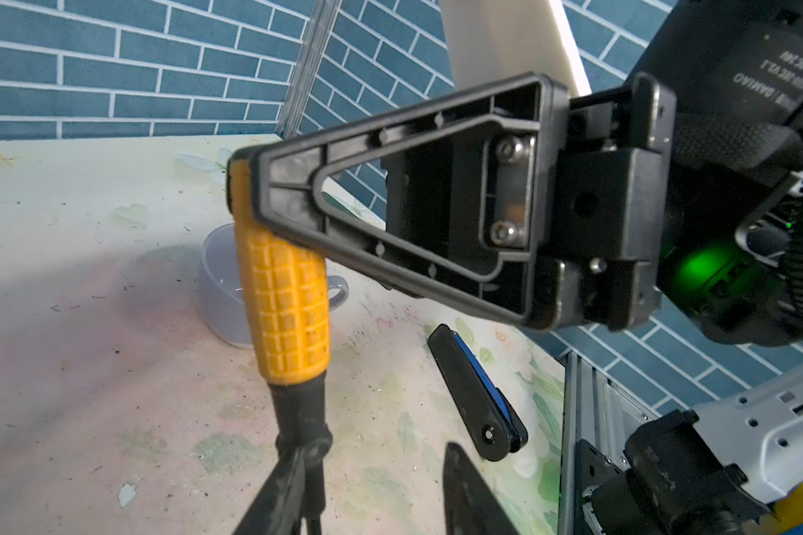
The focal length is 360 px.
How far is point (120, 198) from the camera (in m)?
0.424
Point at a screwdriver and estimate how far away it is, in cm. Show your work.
Pixel: (283, 272)
Edge pixels: (254, 350), (328, 338)
Span in the image = sqrt((328 - 254)^2 + (350 - 338)^2) = 75 px
Actual span ≈ 1.7 cm
Depth = focal length * actual span / span in the image = 360 * 1.7 / 75 = 8.2 cm
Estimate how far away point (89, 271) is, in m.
0.337
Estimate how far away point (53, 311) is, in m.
0.295
